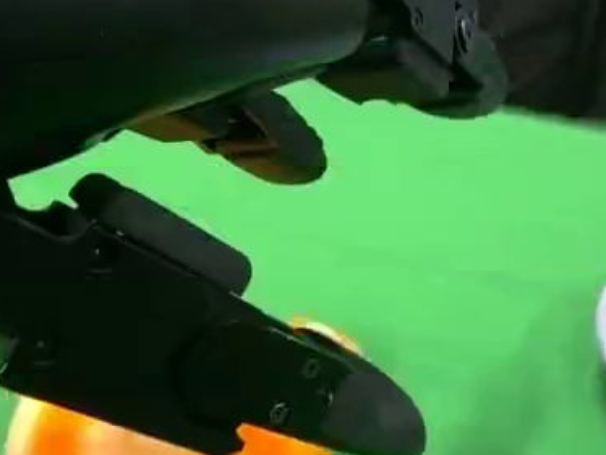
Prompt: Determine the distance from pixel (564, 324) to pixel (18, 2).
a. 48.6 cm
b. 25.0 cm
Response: b.

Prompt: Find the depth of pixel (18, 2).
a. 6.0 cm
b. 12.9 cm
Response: a.

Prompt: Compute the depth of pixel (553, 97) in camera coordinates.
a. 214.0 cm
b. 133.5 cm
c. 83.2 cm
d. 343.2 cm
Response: c.

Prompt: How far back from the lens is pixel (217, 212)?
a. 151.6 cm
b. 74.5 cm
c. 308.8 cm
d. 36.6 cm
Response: d.

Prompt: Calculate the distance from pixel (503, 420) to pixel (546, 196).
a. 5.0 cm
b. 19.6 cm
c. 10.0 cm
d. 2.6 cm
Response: b.

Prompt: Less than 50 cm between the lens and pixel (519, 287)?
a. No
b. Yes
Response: b.

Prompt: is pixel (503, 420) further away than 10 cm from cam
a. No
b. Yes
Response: b.

